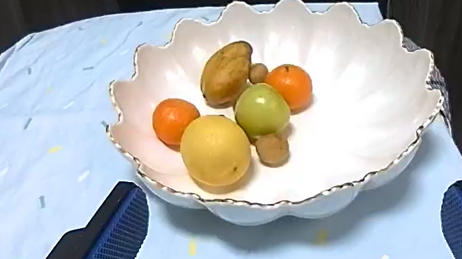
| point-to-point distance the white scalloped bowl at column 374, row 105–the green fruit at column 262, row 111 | 112mm |
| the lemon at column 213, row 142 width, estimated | 55mm |
